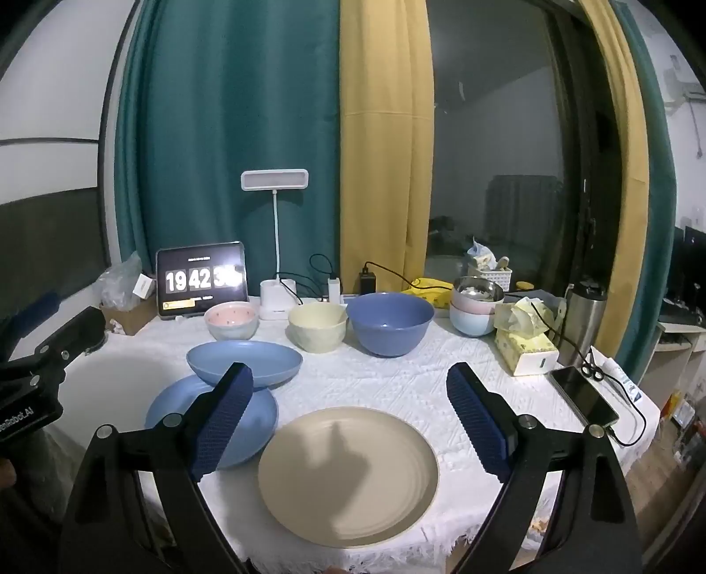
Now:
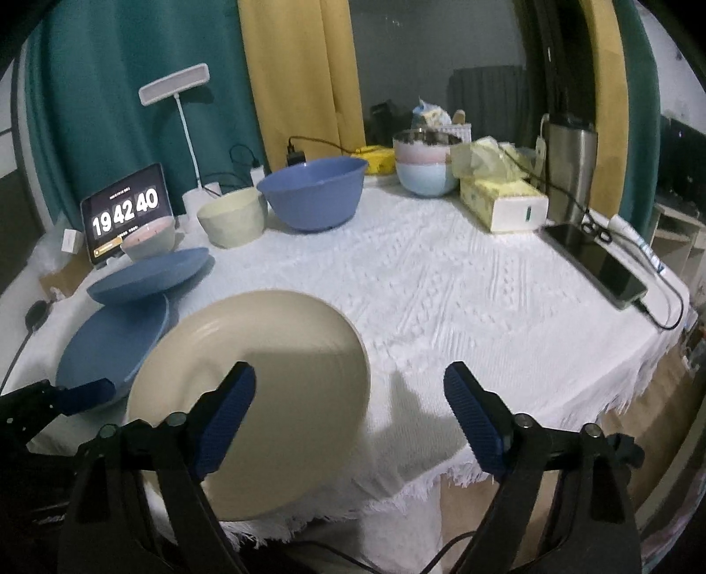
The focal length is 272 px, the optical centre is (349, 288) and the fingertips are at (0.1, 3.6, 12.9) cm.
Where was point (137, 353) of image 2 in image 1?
[254, 435]
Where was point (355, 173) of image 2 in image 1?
[427, 324]
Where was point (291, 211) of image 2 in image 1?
[369, 337]
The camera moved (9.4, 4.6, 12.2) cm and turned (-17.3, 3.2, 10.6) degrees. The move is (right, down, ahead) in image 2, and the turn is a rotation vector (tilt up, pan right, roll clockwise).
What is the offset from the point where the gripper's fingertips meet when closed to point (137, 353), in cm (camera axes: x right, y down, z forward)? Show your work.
Match in image 1: (254, 435)
Lens distortion: too large to triangulate
Estimated depth ≈ 21.9 cm
Right of the camera ≈ -22.6 cm
Down from the camera ≈ 6.9 cm
Offset = (right, down, depth) − fingertips = (-22.6, 6.9, 21.9) − (0.1, 3.6, 12.9) = (-22.7, 3.3, 9.0) cm
If I closed now, would that point be between the fingertips? no
